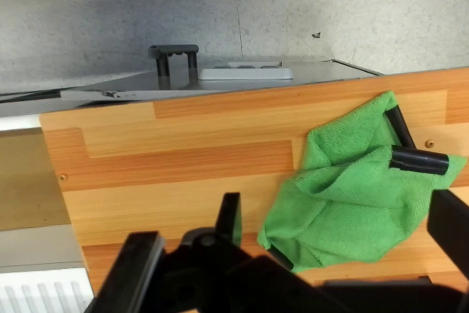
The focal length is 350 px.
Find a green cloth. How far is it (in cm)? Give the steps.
Position in the image: (354, 209)
Edge pixels: (304, 149), (406, 239)
Apparent span = √((406 - 304)² + (239 - 149)²) = 136 px
True span ≈ 13.2 cm
Depth = focal length · true span / apparent span = 350 · 13.2 / 136 = 34.0 cm
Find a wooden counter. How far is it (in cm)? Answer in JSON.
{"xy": [173, 204], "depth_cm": 34.4}
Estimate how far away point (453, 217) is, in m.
0.141
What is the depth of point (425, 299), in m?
0.090
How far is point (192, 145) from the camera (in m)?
0.323
